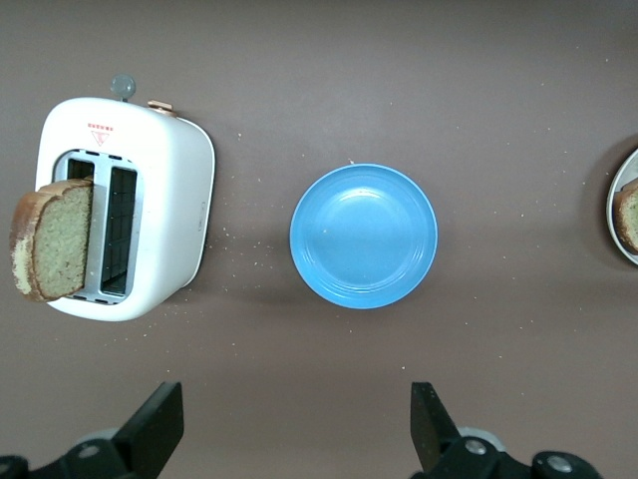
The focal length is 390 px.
What's the depth to the toaster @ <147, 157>? I need it in centimetres. Roughly is fine. Leave out the unit.
36
L/R offset to the blue plate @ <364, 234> from the tips? I need it in centimetres. Roughly is fine. Leave out the unit. Use signs: + is left.
-7
How much left-right adjustment before the fingers are lined up with the slice @ <52, 217>? I need it in centimetres. Roughly is fine. Leave out the unit. Positive means left.
22
